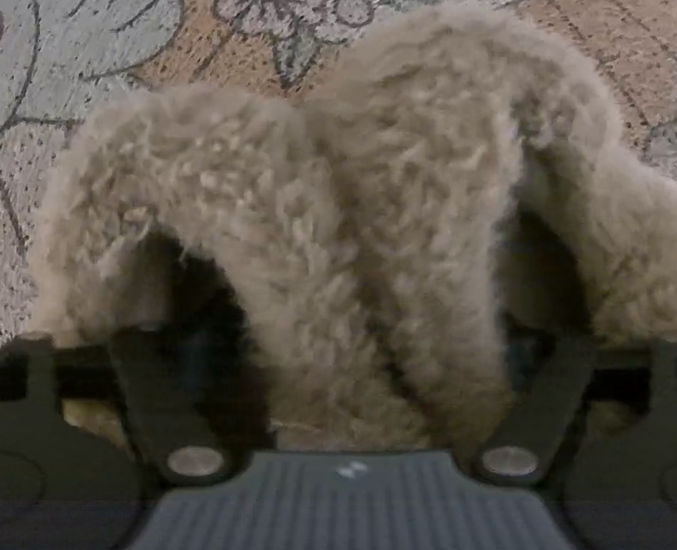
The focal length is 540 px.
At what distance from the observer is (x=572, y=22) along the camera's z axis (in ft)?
0.655

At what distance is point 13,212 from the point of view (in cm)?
18.1

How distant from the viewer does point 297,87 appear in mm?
191

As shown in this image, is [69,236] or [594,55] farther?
[594,55]

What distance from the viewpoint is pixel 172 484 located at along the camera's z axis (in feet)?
0.211

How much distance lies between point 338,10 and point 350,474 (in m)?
0.185

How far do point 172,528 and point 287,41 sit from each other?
18.3 cm

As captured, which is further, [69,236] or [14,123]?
[14,123]

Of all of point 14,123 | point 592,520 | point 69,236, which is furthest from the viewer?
point 14,123

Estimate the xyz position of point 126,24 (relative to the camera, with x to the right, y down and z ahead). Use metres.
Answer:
(-0.090, -0.101, 0.192)

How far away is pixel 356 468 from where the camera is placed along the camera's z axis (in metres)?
0.067

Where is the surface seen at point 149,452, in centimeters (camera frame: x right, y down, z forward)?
(-2.6, 2.5, 6.8)

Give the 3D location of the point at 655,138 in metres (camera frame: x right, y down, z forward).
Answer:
(0.135, -0.053, 0.194)

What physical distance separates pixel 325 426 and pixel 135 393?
3.8cm

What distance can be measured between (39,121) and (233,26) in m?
0.089

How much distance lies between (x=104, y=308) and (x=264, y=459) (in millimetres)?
48

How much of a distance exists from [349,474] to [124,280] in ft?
0.190

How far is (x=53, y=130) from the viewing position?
7.32 inches

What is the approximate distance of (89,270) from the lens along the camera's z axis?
0.095m

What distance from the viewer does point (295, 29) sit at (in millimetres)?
194

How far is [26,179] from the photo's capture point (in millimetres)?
183

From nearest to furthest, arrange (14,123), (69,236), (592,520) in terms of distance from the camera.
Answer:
(592,520), (69,236), (14,123)

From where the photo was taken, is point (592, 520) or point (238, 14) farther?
point (238, 14)
